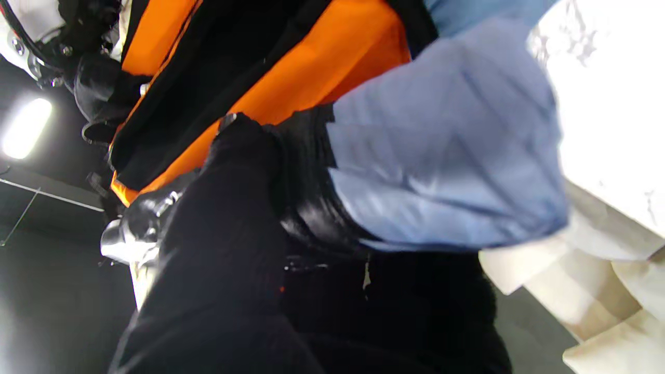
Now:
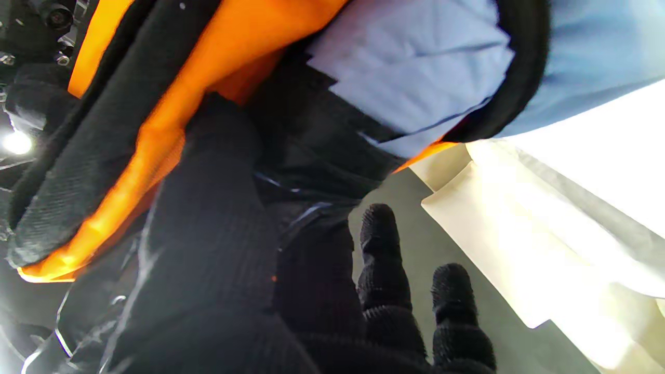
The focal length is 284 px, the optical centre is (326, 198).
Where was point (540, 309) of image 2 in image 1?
[514, 277]
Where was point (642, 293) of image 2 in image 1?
[599, 257]
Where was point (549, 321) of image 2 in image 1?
[522, 287]
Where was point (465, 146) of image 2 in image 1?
hidden
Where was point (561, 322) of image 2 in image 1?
[532, 287]
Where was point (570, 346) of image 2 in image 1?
[540, 307]
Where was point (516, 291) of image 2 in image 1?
[493, 262]
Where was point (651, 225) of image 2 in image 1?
[589, 188]
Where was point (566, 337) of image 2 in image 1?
[536, 300]
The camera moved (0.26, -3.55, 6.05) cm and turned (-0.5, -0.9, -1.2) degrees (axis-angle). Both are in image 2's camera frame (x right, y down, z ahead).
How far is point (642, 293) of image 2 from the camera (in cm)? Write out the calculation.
Same point in image 1: (599, 257)
Lens distortion: too large to triangulate
Depth ≈ 41.9 cm
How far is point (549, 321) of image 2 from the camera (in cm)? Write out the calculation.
Same point in image 1: (522, 287)
Lens distortion: small
Corrected for the turn = (522, 287) rotated by (0.5, 0.9, 1.2) degrees = (526, 289)
Disparity in y = 289 - 321 = -32 px
Pixels from centre = 289 - 198 = 91 px
Depth = (focal length * move down - pixels from centre * move ahead) / disparity = (284 * (-3.55) - 91 * 6.05) / (-32) = (-1008.2 - 550.55) / (-32) = -1558.75 / (-32) = 48.7 cm
